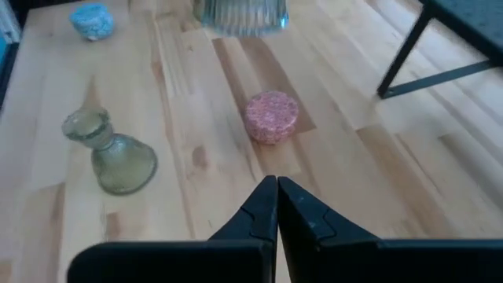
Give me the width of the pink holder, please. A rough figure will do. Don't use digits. six centimetres
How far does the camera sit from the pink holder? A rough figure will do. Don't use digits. twenty-nine centimetres
